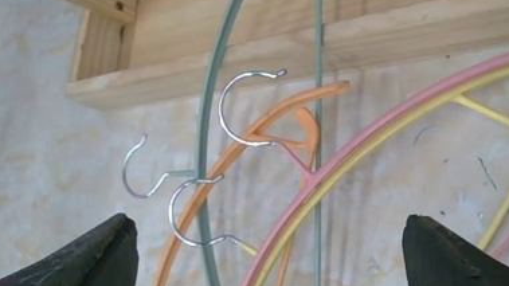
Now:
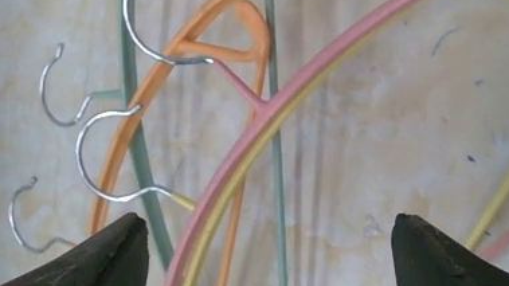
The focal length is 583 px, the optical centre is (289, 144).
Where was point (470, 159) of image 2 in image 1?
[442, 213]
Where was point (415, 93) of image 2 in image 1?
[403, 170]
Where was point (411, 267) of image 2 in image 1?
on the gripper
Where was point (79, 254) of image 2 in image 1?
on the gripper
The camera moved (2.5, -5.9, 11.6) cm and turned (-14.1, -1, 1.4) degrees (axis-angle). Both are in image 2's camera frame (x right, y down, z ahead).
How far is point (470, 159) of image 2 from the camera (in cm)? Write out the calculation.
Match in image 1: (442, 213)
Lens distortion: small
Without the rotation = (442, 213) rotated by (14.1, 1, -1.4) degrees = (453, 65)
Parallax in y = 65 - 159 = -94 px
Pixels from centre = 65 - 144 = -79 px
Depth = (focal length * move down - pixels from centre * move ahead) / parallax = (583 * (-5.9) - (-79) * 11.6) / (-94) = (-3439.7 - (-916.4)) / (-94) = -2523.3 / (-94) = 26.8 cm
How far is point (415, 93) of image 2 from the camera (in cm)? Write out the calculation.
Match in image 1: (403, 170)
Lens distortion: small
Without the rotation = (403, 170) rotated by (14.1, 1, -1.4) degrees = (415, 22)
Parallax in y = 22 - 93 = -71 px
Pixels from centre = 22 - 144 = -122 px
Depth = (focal length * move down - pixels from centre * move ahead) / parallax = (583 * (-5.9) - (-122) * 11.6) / (-71) = (-3439.7 - (-1415.2)) / (-71) = -2024.5 / (-71) = 28.5 cm
